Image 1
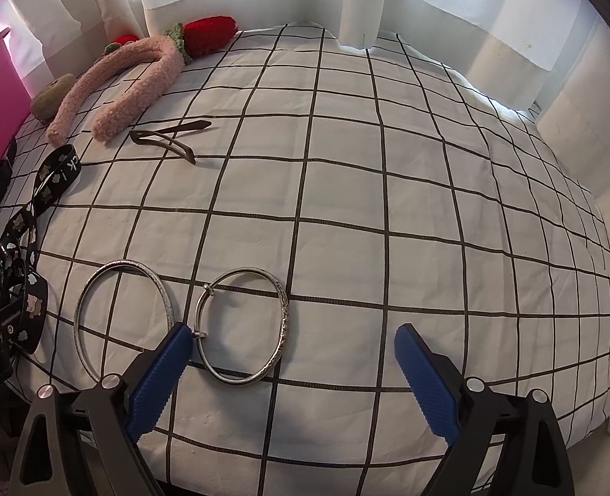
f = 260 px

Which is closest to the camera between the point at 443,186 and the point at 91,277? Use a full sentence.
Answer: In the comparison between the point at 443,186 and the point at 91,277, the closer to the camera is the point at 91,277.
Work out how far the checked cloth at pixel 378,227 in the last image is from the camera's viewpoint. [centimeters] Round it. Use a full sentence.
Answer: The picture puts the checked cloth at pixel 378,227 in the last image at a depth of 14 centimeters.
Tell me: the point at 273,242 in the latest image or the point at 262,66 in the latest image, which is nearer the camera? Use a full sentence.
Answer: Of the two, the point at 273,242 in the latest image and the point at 262,66 in the latest image, the one nearest the camera is the point at 273,242 in the latest image.
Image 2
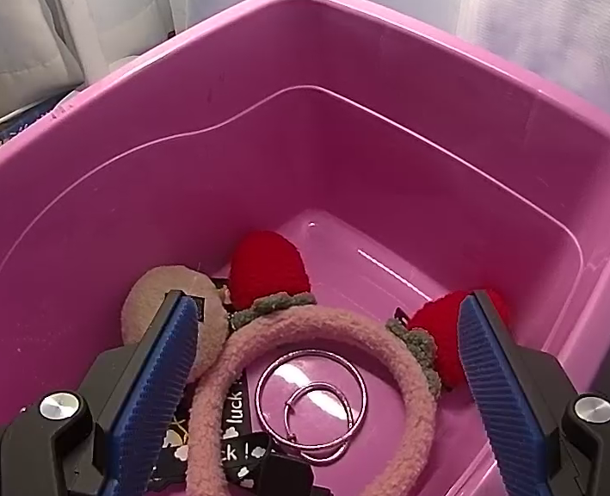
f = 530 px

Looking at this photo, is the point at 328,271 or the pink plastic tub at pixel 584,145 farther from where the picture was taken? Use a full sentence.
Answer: Depth comparison of the point at 328,271 and the pink plastic tub at pixel 584,145: the farther is the point at 328,271.
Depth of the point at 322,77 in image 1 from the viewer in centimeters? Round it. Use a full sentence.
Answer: Looking through the camera, the point at 322,77 in image 1 is about 19 centimeters away.
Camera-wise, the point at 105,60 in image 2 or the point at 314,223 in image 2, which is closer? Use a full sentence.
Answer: In the comparison between the point at 105,60 in image 2 and the point at 314,223 in image 2, the closer to the camera is the point at 314,223 in image 2.
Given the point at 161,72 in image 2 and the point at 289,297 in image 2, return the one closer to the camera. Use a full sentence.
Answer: Between the point at 161,72 in image 2 and the point at 289,297 in image 2, the one that comes first in depth is the point at 161,72 in image 2.
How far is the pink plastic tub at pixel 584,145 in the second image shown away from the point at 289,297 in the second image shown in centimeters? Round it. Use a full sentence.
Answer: The real-world distance between the pink plastic tub at pixel 584,145 in the second image shown and the point at 289,297 in the second image shown is approximately 20 centimeters.
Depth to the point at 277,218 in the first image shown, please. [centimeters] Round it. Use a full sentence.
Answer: Measured from the camera, the point at 277,218 in the first image shown is 14 centimeters away.
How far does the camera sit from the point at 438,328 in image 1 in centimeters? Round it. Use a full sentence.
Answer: The camera is separated from the point at 438,328 in image 1 by 12 centimeters.
